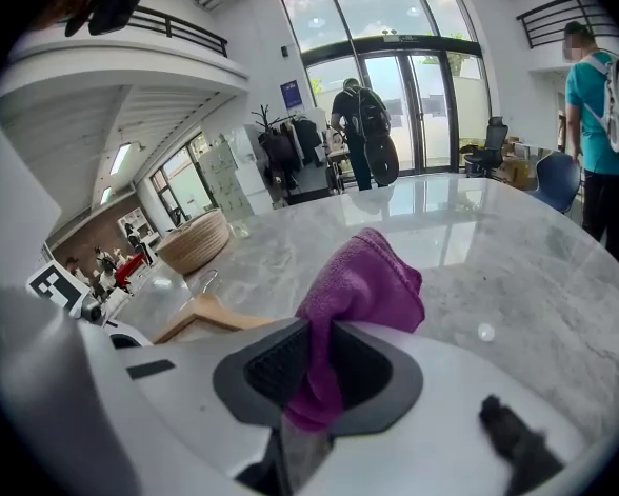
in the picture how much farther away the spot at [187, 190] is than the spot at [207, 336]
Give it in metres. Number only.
3.539
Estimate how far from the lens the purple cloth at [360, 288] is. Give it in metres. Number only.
0.100
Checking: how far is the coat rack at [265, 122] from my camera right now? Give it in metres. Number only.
1.870
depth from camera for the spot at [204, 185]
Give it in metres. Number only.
3.553
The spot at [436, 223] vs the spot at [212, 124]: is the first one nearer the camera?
yep
